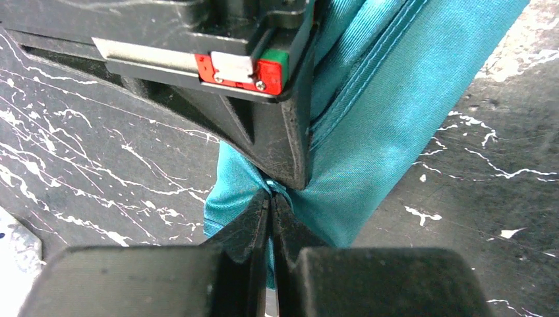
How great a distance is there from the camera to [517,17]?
0.093 meters

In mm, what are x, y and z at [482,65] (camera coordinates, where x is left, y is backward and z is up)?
(-76, -103, 35)

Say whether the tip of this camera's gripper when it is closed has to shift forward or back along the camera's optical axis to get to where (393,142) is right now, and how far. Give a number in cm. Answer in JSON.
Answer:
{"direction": "back", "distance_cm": 2.9}

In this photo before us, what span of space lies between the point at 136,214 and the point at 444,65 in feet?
0.744

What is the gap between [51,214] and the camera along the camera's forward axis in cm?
28.7

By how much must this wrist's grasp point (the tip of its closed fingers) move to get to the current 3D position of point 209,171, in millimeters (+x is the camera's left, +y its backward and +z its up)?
(39, -31, 11)

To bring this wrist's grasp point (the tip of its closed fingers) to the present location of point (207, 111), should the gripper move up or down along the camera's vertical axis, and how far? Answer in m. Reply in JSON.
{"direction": "up", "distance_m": 0.037}

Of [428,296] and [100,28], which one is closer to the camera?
[428,296]

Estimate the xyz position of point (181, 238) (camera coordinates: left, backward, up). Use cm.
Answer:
(7.1, -21.7, -5.9)

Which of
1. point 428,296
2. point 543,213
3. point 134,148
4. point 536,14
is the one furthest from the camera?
point 134,148

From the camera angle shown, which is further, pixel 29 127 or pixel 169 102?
pixel 29 127

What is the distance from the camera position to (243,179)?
5.85 inches

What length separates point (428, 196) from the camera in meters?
0.133

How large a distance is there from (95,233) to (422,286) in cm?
30.3

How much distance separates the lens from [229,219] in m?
0.155

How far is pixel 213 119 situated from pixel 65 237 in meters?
0.277

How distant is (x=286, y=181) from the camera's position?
0.138 metres

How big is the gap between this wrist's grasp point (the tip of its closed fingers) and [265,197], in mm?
19

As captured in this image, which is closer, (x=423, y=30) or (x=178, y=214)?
(x=423, y=30)

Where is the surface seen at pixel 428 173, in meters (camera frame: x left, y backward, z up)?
(-0.070, -0.129, -0.006)

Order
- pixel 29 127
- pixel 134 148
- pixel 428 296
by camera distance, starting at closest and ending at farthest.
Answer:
pixel 428 296 → pixel 134 148 → pixel 29 127

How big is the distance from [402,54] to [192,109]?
3.27 inches

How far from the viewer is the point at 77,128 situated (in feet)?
0.710

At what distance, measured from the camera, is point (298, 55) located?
68 mm

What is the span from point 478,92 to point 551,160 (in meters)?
0.038

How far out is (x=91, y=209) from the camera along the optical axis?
0.253 m

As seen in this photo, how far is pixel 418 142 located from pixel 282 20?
88 mm
